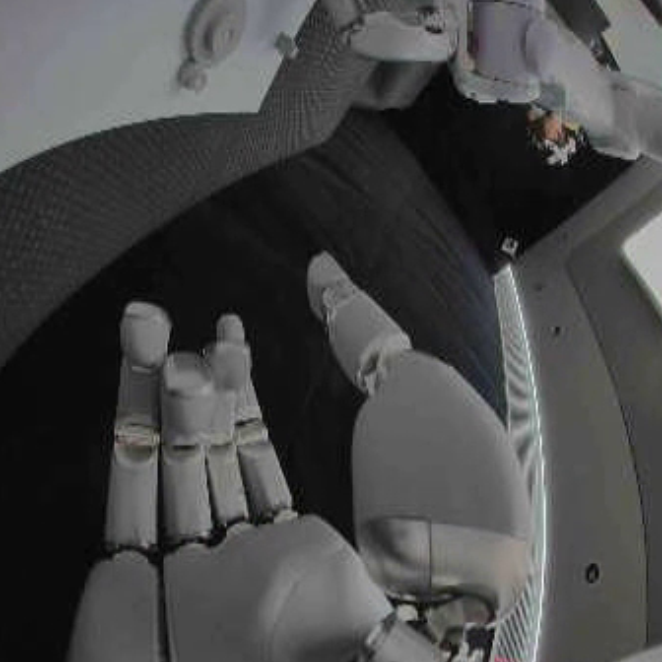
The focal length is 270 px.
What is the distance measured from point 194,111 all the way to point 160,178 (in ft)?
0.234

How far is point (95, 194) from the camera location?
0.539ft

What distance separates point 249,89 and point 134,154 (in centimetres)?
15.9

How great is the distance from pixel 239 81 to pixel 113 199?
6.75 inches

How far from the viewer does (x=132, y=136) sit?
168 millimetres

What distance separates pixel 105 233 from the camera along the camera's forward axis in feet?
0.674

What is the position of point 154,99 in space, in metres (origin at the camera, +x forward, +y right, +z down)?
(0.161, -0.139, -0.160)

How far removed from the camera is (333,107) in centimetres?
59.7

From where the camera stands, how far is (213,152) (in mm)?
308

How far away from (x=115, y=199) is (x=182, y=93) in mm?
103

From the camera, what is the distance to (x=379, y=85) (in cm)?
128.6

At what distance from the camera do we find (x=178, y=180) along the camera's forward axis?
27.6 centimetres

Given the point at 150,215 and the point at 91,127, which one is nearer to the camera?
the point at 91,127

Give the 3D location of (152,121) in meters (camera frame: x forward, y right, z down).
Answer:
(0.178, -0.152, -0.156)

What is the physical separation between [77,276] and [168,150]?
0.143 m

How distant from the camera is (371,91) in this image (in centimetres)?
128.9

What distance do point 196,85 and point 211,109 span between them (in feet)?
0.253

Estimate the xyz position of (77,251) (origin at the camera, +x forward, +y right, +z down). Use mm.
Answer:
(177, -237, -70)

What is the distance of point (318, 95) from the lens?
470 millimetres
